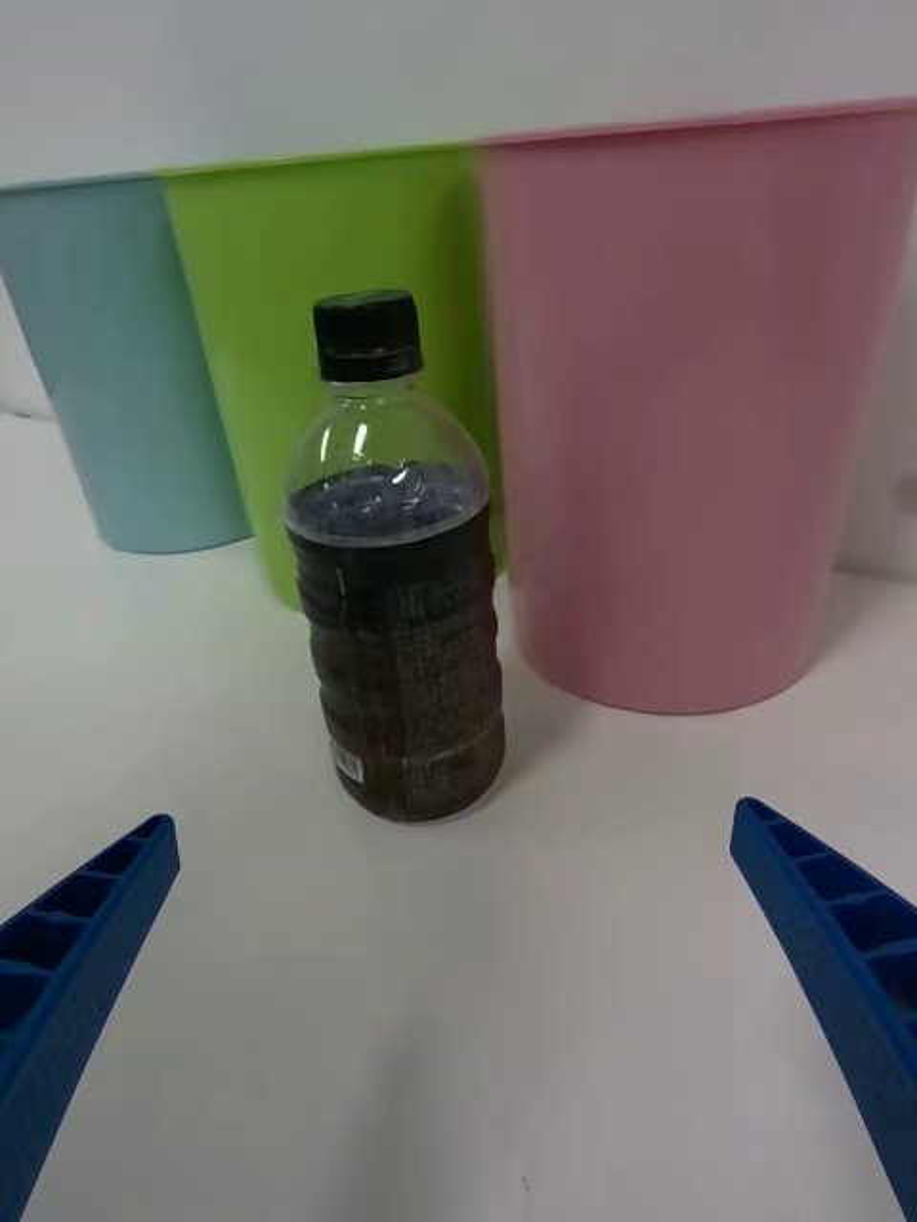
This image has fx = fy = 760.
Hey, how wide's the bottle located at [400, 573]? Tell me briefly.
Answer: Looks like 0.063 m.
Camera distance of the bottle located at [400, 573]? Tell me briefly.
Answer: Approximately 0.228 m.
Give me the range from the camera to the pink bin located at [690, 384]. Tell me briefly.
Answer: 0.251 m from the camera.
